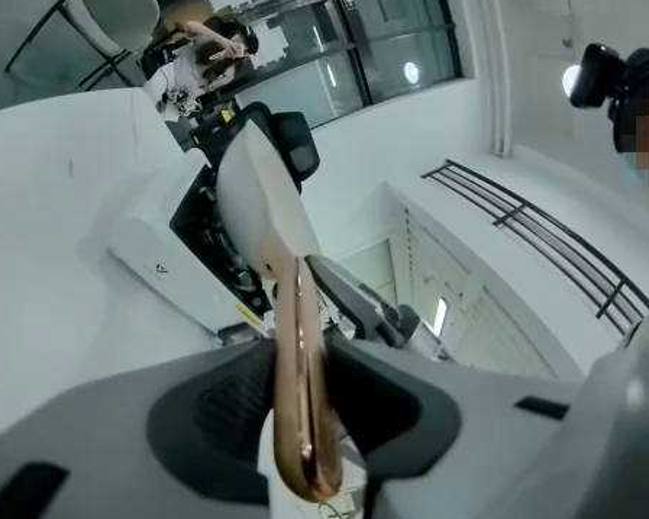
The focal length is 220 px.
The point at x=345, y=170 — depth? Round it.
299 cm

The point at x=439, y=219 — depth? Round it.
243 cm

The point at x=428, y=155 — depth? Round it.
317 cm

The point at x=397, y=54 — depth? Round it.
231 cm

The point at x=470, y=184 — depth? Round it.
283 cm

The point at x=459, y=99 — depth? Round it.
267 cm

